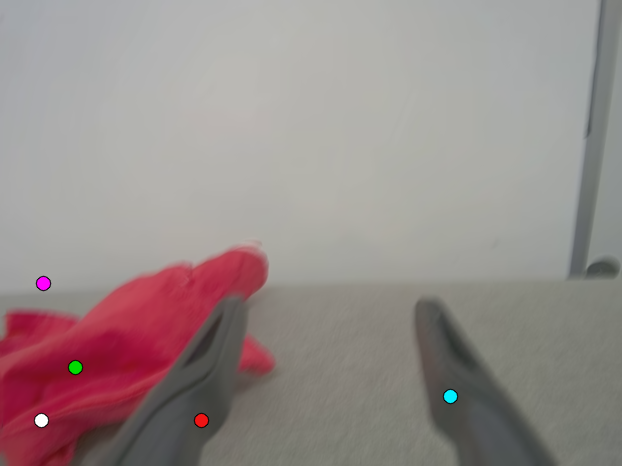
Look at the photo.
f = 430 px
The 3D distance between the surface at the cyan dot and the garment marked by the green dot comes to 10.1 inches.
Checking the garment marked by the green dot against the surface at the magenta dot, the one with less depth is the garment marked by the green dot.
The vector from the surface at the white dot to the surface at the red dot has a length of 8.3 inches.
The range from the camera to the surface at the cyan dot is 3.0 inches.
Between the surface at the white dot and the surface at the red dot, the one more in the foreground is the surface at the red dot.
